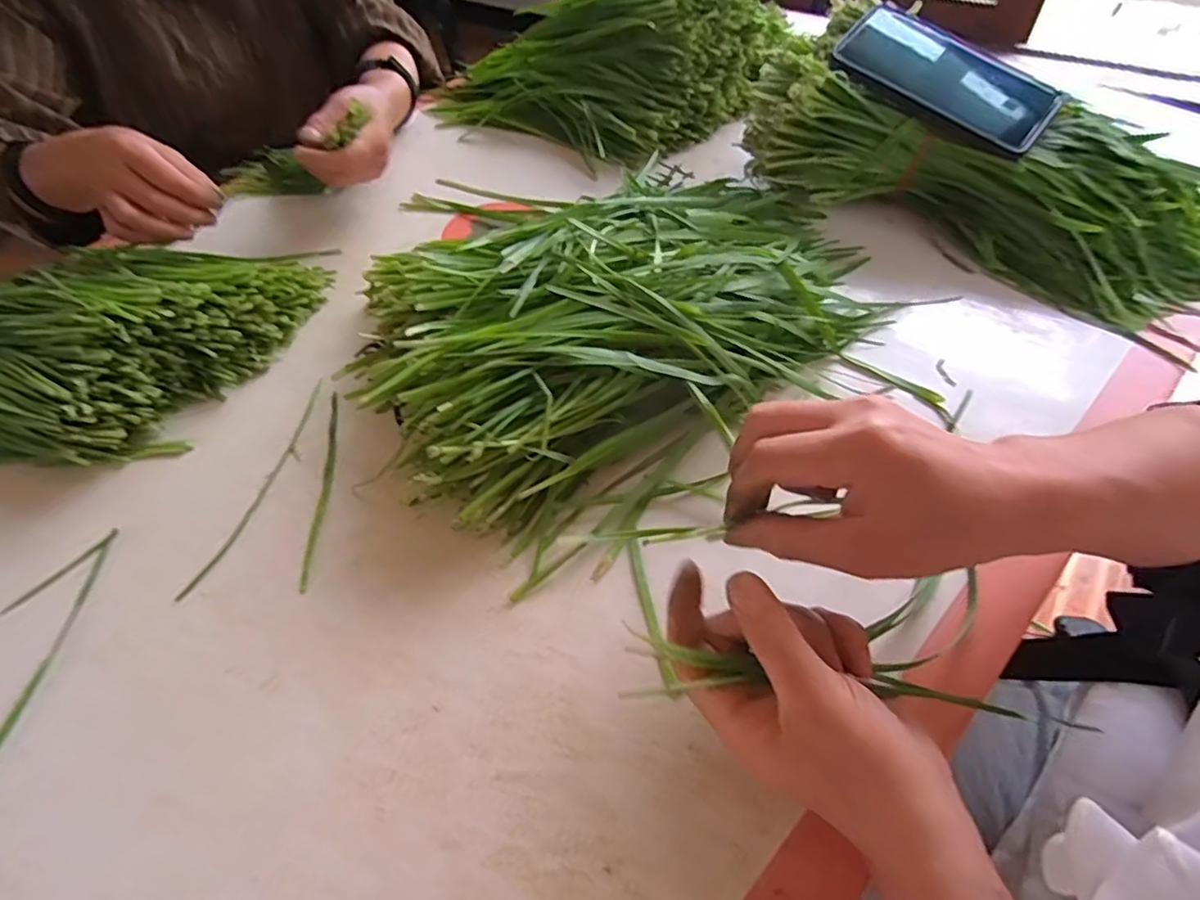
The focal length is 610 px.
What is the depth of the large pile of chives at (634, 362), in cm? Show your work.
Edges: (349, 391), (936, 395)
Physical size: about 41.6 cm
Size in the image = sqrt((936 - 349)^2 + (395 - 391)^2) = 587 px
Depth = focal length * physical size / size in the image = 610 * 41.6 / 587 = 43.2 cm
